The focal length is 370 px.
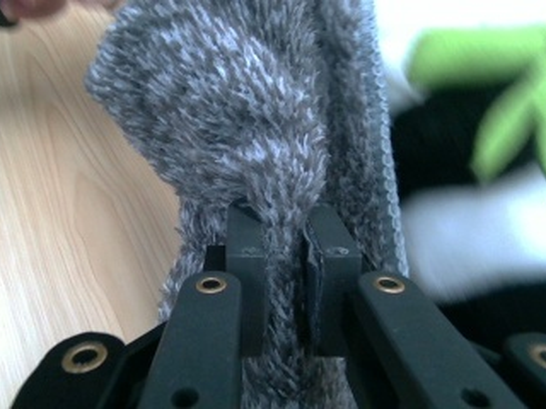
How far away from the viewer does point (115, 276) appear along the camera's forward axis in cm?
17.7

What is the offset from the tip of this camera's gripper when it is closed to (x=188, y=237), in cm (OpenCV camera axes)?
(-2.6, 0.3, -0.5)

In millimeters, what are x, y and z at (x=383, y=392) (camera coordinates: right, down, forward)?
(18, 31, 63)

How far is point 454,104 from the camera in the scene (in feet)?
0.409

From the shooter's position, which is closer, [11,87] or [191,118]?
[191,118]

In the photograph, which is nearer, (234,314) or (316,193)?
(234,314)

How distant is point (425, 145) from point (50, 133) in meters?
0.203

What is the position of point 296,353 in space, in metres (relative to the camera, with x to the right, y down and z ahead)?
(0.005, 0.035, 0.088)

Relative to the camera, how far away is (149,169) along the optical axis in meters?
0.206

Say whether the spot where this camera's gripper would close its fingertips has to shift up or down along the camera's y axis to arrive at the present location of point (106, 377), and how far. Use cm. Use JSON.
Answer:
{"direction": "down", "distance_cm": 1.9}

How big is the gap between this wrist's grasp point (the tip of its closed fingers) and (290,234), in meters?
0.024

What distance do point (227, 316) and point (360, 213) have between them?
5.4 centimetres

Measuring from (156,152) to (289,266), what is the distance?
0.045 metres

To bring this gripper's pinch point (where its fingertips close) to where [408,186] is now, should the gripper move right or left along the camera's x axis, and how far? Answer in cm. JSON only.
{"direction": "right", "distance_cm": 4.7}

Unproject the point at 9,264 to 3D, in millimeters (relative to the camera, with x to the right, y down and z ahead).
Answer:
(-131, 30, 175)

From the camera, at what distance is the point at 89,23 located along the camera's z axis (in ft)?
0.839

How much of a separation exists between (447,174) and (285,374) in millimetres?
84

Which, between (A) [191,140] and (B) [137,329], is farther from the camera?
(B) [137,329]

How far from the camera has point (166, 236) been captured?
189mm

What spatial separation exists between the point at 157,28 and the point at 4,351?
0.160m

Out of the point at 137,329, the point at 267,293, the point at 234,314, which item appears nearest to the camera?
the point at 234,314

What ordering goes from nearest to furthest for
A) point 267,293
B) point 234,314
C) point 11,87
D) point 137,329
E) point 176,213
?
1. point 234,314
2. point 267,293
3. point 137,329
4. point 176,213
5. point 11,87

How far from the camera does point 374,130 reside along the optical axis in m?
0.096

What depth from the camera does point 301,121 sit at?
3.49 inches

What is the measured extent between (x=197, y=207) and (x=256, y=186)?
0.074 feet

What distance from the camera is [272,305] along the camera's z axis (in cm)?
8.8

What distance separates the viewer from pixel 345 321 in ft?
0.259
